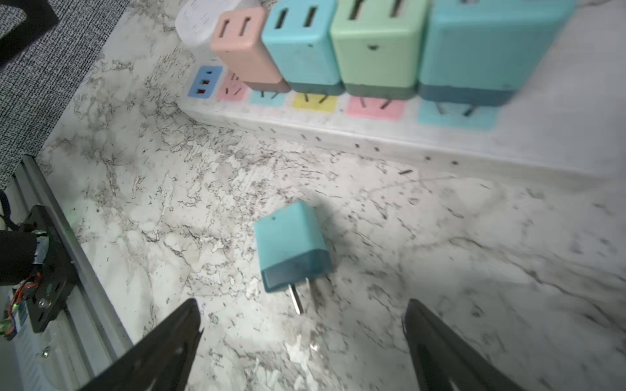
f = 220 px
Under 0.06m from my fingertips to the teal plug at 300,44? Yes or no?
No
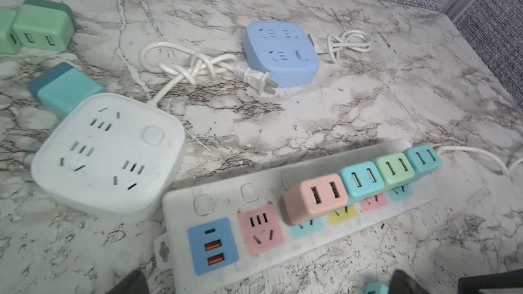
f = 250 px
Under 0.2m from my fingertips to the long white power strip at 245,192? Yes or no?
Yes
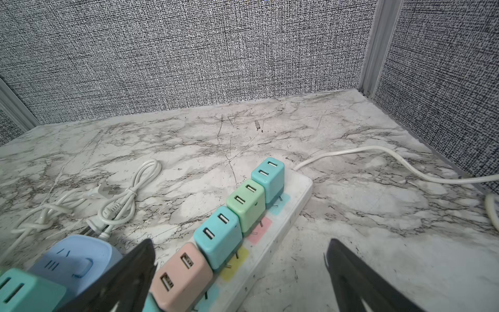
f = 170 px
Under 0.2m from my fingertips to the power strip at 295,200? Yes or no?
Yes
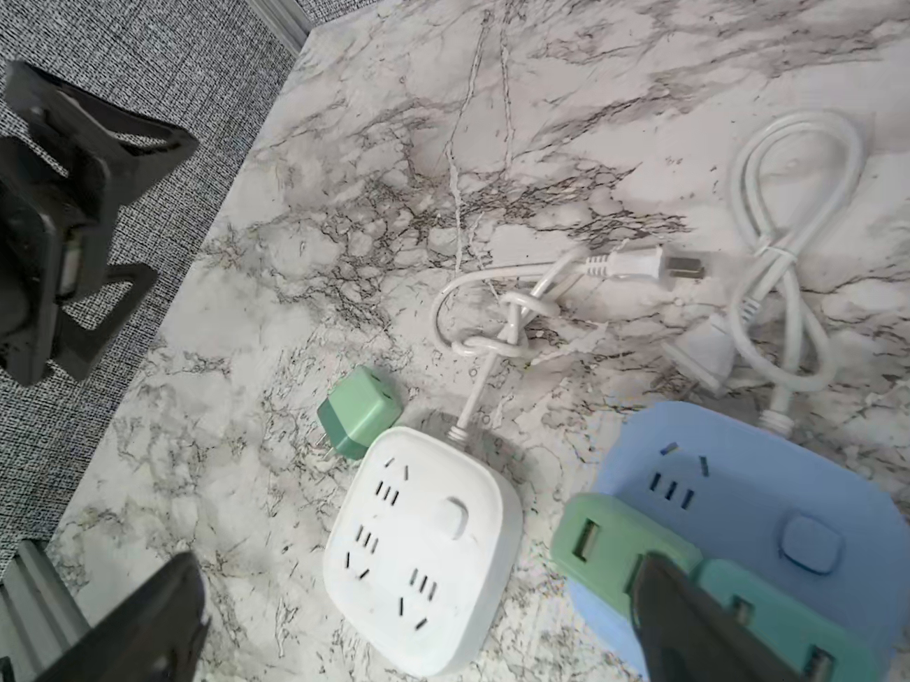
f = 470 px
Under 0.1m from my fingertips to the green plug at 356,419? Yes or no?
No
